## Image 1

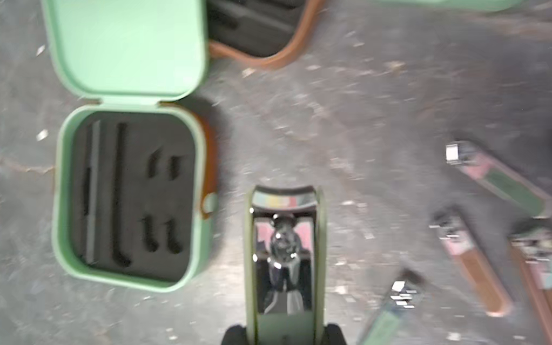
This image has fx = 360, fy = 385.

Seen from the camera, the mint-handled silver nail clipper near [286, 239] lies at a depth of 87 mm.
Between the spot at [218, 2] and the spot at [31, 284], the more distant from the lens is the spot at [31, 284].
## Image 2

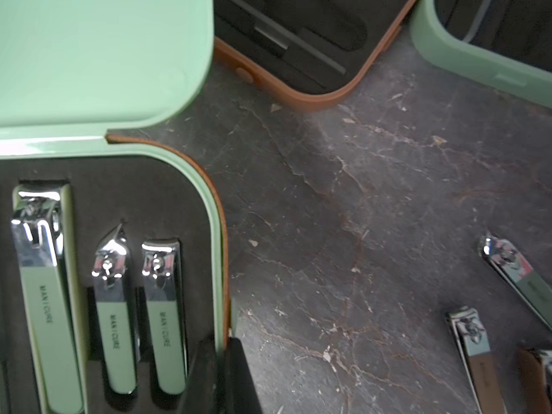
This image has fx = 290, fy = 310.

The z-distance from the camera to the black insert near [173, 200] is 87 mm.
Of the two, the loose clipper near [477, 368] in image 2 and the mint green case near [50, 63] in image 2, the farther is the loose clipper.
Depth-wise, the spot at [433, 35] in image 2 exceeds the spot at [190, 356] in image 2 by 67 mm.
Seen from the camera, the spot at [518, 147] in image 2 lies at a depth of 180 mm.
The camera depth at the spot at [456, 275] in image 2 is 177 mm.
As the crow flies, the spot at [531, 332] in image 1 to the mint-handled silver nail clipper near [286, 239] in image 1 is 182 mm.
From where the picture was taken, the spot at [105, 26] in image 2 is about 75 mm away.
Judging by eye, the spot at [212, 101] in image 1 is 240 mm from the camera.
